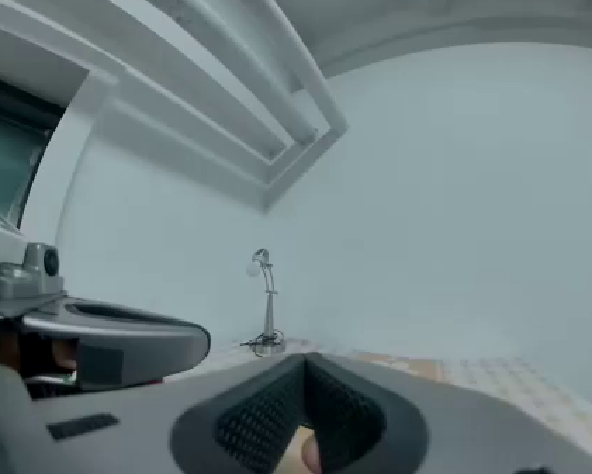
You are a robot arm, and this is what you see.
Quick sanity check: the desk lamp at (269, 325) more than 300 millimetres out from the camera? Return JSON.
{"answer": true}
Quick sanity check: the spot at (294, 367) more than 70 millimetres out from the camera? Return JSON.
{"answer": true}
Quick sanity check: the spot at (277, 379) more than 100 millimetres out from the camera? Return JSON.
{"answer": false}
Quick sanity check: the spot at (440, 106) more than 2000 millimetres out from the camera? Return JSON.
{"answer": false}
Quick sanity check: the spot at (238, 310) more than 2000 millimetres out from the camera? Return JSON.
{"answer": false}
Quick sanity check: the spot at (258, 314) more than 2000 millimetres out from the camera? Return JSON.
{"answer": false}
